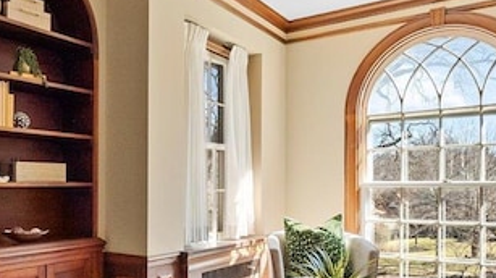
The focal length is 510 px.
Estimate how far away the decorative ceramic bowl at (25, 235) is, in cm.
310.4
